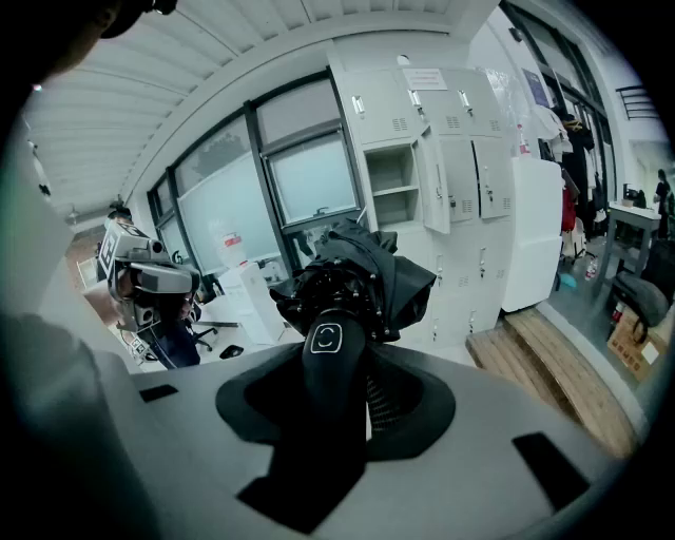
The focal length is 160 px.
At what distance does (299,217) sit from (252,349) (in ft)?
4.952

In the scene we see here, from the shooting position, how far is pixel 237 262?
131.3cm

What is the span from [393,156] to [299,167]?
94.2 cm

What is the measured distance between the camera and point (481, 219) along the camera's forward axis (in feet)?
2.255

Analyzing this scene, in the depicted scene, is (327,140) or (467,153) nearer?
(467,153)

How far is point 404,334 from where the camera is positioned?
1.042 metres

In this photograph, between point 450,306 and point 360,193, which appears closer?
point 450,306

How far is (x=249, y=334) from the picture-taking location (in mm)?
1503

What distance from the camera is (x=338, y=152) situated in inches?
51.39

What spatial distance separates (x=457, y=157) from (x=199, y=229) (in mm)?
2897

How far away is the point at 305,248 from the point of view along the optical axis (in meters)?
1.766

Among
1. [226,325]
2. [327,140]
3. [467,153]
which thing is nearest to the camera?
[467,153]

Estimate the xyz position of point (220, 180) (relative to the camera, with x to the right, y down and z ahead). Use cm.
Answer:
(-143.9, -105.9, 155.4)

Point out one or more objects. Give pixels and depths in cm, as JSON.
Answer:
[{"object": "stiff handle", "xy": [334, 352], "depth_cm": 8.7}]

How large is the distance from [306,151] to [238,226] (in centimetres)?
117.5

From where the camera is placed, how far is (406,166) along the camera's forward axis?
2.820ft

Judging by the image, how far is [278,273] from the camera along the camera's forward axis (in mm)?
1979

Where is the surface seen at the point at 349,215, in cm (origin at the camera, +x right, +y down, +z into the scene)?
(10.8, -49.2, 147.7)
